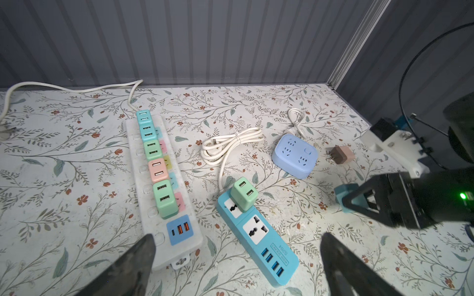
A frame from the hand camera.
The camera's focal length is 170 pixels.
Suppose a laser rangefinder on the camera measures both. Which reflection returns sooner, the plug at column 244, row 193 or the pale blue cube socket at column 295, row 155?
The plug
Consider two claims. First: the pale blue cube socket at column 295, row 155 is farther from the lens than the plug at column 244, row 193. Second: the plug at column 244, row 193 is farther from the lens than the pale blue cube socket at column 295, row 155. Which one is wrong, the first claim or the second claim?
The second claim
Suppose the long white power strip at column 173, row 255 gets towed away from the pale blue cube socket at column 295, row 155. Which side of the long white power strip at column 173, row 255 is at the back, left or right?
Right
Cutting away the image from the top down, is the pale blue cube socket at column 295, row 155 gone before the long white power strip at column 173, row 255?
Yes
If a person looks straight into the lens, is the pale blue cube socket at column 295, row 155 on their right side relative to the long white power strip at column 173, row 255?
No
